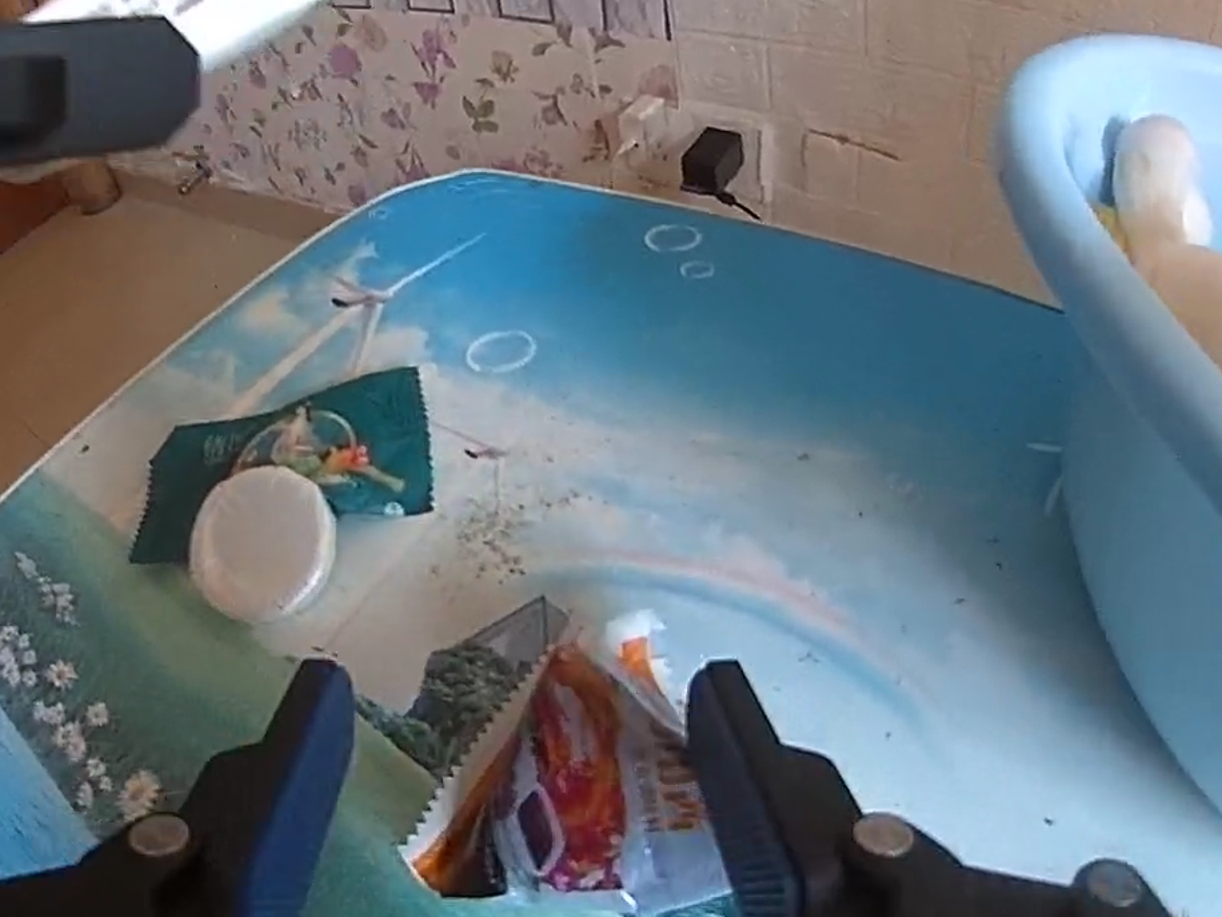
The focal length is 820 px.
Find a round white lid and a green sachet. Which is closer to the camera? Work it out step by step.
Round white lid: pixel (266, 529), depth ≈ 19.0 cm
Green sachet: pixel (355, 438), depth ≈ 21.3 cm
Compare the depths: 19.0 < 21.3
Closer to the camera: round white lid
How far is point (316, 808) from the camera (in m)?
0.093
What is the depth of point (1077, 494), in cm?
14.5
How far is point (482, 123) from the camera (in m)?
0.963
